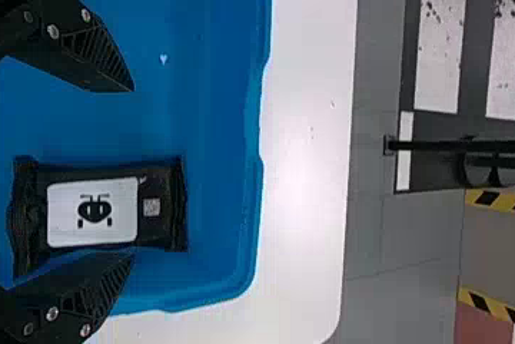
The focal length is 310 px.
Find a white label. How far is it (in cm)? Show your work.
Pixel: (92, 207)
Edge pixels: (90, 180), (95, 243)
Apparent size = sqrt((95 - 90)**2 + (243 - 180)**2) = 63 px
Real size ~ 5.1 cm
Depth = focal length * real size / apparent size = 310 * 5.1 / 63 = 25.1 cm
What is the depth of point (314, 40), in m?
0.37
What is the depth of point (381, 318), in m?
1.67
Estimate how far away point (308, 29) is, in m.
0.36
